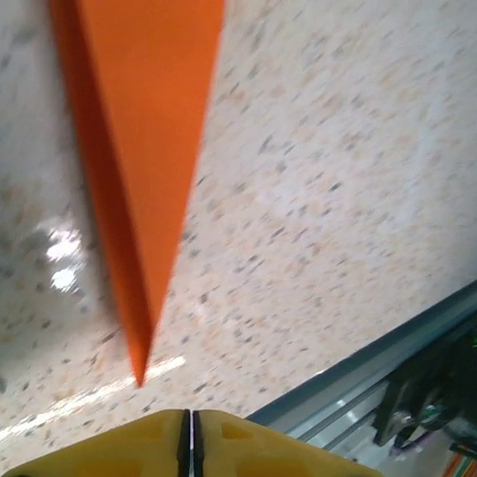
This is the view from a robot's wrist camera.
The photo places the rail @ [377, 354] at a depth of 26.9 centimetres.
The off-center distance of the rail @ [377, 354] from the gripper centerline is 11.5 centimetres to the right.
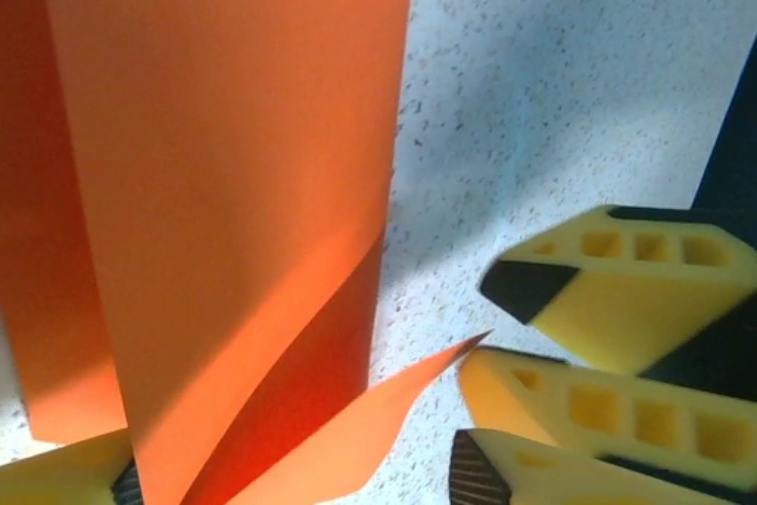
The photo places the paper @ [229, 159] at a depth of 10.6 centimetres.
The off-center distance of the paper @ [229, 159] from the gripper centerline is 1.6 centimetres to the left.
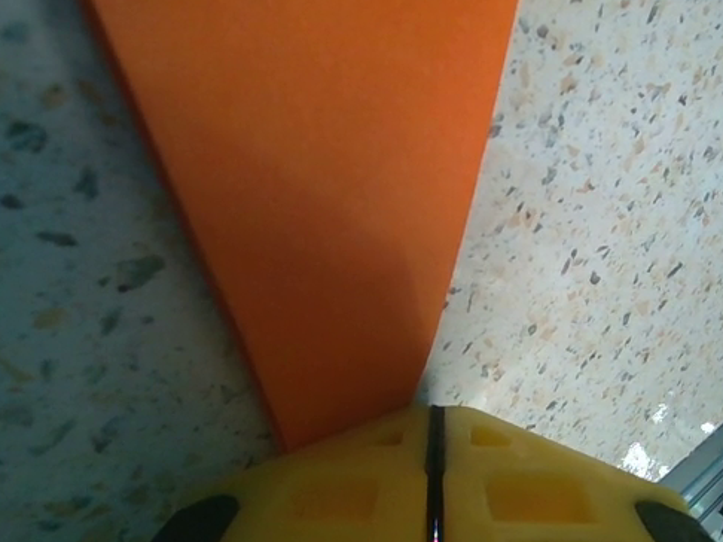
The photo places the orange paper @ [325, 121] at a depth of 5.9 centimetres.
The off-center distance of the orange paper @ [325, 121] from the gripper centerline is 1.1 centimetres to the left.
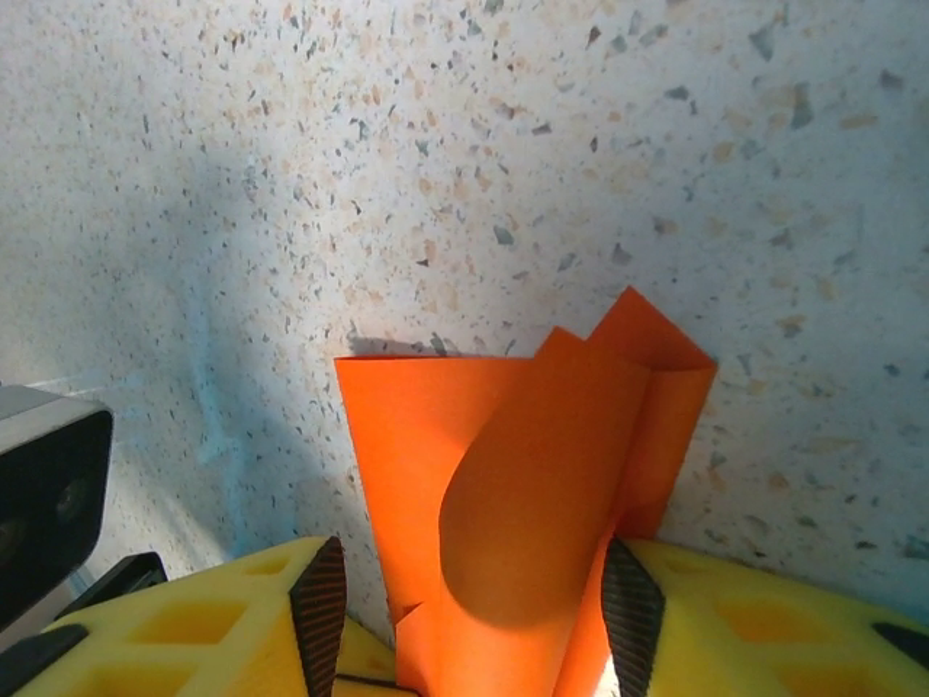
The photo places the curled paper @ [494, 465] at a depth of 10.0 centimetres.
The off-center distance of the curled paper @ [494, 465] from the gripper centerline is 0.3 centimetres to the right.
